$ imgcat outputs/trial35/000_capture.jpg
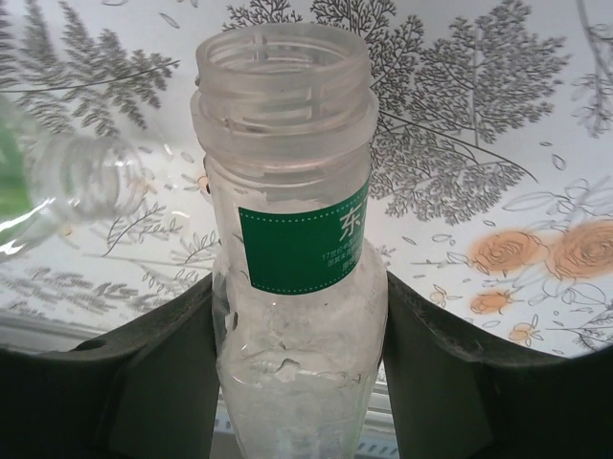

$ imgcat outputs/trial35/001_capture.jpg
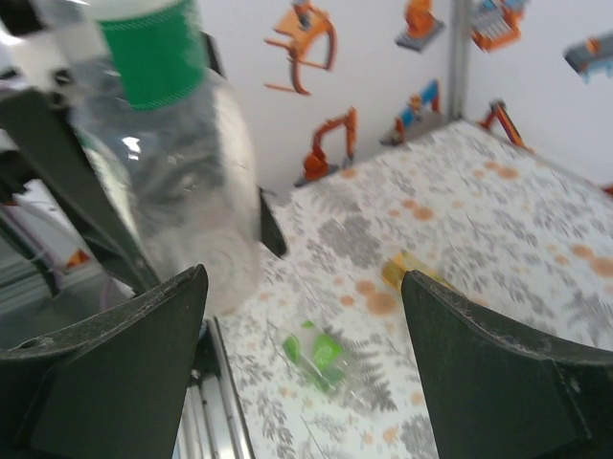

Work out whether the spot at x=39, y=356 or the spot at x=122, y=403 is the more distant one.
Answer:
spot at x=122, y=403
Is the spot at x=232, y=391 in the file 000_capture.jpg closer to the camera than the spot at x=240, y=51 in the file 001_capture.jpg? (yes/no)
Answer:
yes
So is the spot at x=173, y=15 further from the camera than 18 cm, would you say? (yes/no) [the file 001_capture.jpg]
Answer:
no
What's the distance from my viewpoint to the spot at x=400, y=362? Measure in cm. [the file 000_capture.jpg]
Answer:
10.4
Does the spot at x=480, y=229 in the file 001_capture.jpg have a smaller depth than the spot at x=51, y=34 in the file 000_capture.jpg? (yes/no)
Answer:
no
